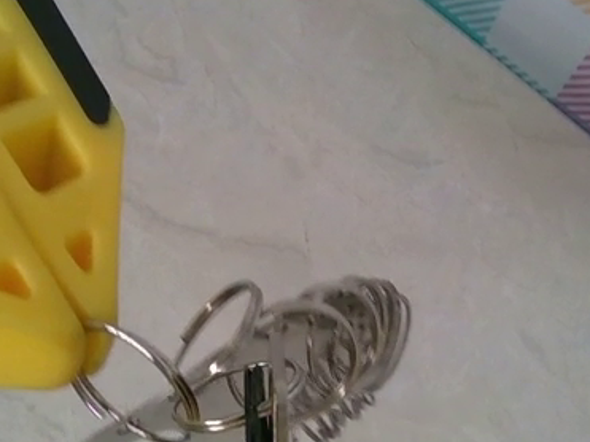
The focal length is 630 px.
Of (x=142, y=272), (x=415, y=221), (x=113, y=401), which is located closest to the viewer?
(x=113, y=401)

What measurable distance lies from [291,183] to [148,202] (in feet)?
0.396

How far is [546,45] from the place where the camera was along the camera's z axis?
0.571 m

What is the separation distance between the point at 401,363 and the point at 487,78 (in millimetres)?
283

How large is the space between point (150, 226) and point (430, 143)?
0.251m

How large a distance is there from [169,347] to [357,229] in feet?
0.583

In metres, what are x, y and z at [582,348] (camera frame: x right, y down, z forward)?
(0.219, 0.098, 0.482)

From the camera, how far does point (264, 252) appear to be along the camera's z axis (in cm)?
50.2

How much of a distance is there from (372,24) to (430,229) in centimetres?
21.8

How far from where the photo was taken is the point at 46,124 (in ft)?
0.308

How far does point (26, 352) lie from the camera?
0.263 feet

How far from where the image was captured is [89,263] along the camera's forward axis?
0.090 m

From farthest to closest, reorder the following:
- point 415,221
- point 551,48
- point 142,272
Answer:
point 551,48, point 415,221, point 142,272

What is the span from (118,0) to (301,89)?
20.4 centimetres

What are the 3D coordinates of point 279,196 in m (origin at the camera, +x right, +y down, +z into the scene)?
(-0.014, -0.020, 0.525)

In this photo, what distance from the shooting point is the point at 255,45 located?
23.36 inches

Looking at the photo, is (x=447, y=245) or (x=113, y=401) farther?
(x=447, y=245)

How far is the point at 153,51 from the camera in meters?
0.584

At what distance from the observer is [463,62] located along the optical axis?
0.598 meters

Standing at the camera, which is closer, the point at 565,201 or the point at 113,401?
the point at 113,401

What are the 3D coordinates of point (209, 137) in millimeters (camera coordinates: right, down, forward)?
(-75, -72, 546)

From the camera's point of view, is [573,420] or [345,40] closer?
[573,420]

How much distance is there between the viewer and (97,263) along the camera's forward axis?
90 mm
